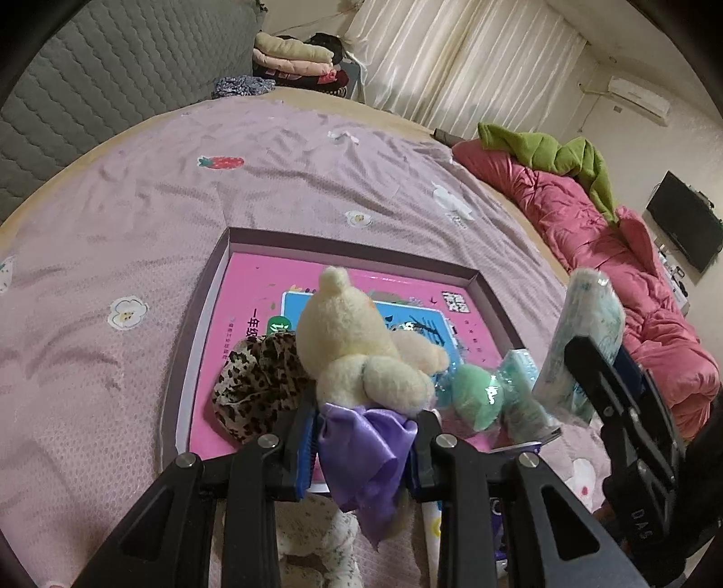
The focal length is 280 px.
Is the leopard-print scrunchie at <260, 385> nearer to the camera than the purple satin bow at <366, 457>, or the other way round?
The purple satin bow.
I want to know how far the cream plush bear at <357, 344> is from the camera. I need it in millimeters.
About 103mm.
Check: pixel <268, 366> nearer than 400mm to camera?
Yes.
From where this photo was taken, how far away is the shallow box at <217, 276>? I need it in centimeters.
About 22.3cm.
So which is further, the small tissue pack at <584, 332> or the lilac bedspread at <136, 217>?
The lilac bedspread.
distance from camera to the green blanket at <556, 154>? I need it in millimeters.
About 724mm.
